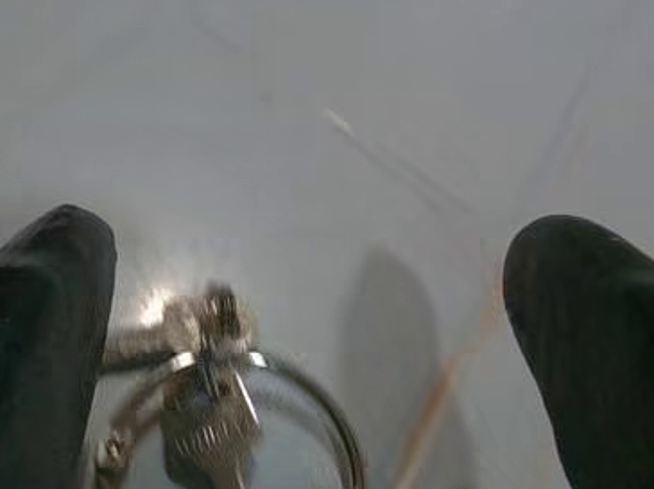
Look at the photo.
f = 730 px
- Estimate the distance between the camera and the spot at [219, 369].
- 12.3 cm.
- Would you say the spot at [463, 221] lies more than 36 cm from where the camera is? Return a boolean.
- False
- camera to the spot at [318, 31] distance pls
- 20.1 cm.
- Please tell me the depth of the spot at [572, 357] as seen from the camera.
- 8.9 cm.
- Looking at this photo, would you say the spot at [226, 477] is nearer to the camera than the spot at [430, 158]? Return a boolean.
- True
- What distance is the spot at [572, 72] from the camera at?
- 21.5 cm.
